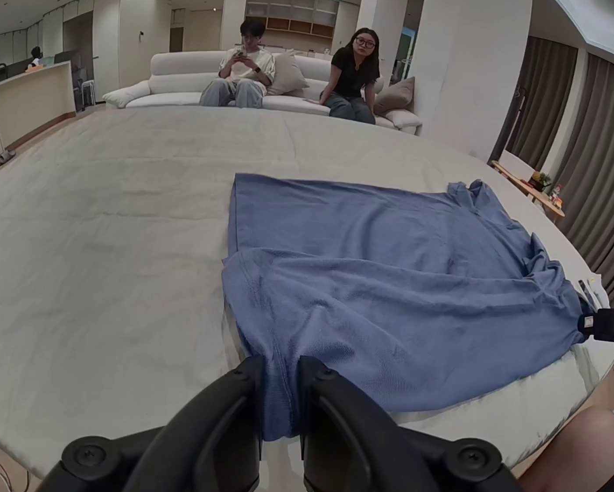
The point at 376,223 and the point at 400,165 differ in depth, and the closer of them is the point at 376,223.
In this image, the depth of the point at 124,83 is roughly 307.9cm.
The distance between the lens and the point at 426,90 is 166.9cm.
Of the point at 277,246 and the point at 272,101, the lower depth value goes to the point at 277,246.
As far as I can tell, the point at 274,264 is 24.5cm from the camera.
